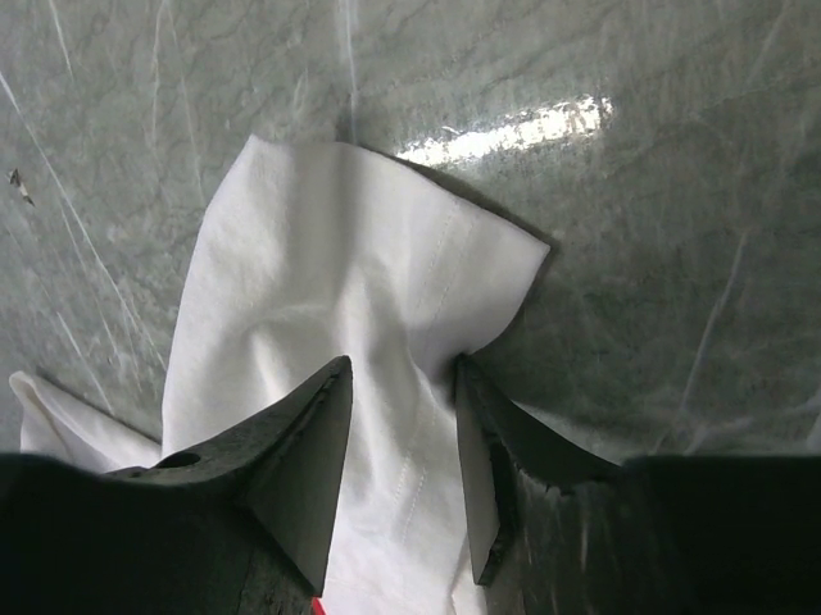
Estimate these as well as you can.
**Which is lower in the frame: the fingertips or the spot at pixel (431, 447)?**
the spot at pixel (431, 447)

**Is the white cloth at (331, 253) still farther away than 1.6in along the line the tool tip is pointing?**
no

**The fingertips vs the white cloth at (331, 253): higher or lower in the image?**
lower

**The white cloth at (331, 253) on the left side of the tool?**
yes

